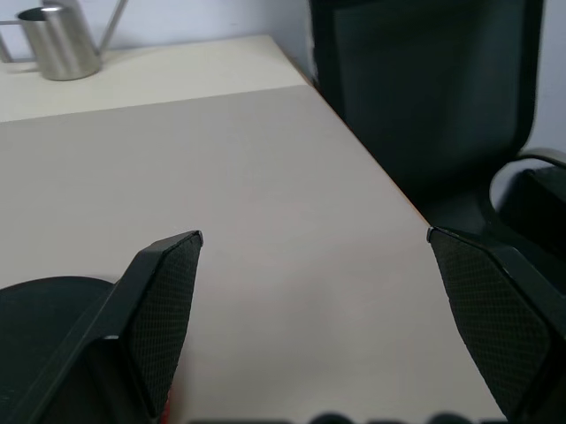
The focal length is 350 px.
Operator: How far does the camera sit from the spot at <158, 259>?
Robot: 76 millimeters
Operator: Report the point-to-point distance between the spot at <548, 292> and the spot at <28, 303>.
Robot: 247 millimeters
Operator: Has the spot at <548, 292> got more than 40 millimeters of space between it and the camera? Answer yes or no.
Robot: yes
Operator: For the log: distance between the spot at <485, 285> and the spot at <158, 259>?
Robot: 71 millimeters
